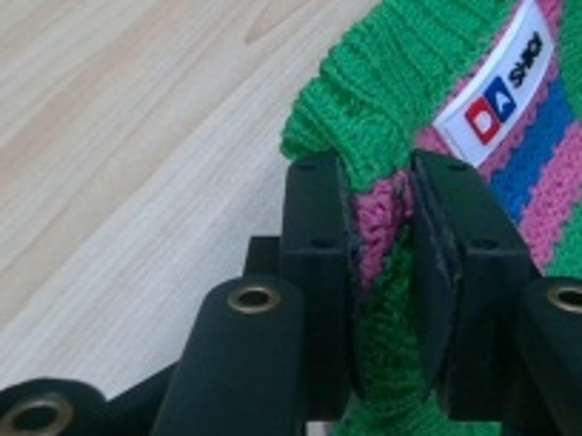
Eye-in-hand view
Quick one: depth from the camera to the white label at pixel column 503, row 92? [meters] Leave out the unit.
0.119
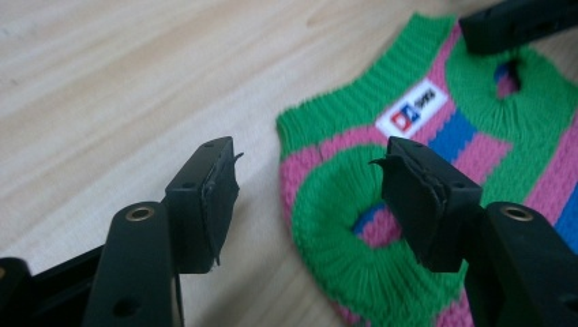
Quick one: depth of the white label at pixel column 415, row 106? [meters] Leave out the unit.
0.131
